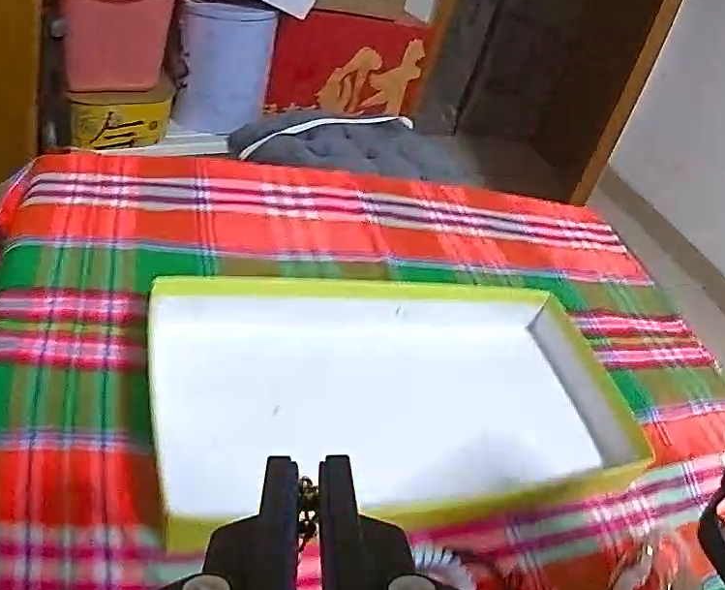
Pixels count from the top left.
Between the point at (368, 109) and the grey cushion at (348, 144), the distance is 34 centimetres.
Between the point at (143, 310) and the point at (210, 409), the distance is 8 centimetres.
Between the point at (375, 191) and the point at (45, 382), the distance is 34 centimetres.
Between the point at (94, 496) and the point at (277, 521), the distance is 19 centimetres.
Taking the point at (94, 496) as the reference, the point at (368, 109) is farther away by 112 centimetres.
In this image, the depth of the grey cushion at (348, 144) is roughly 106 centimetres.
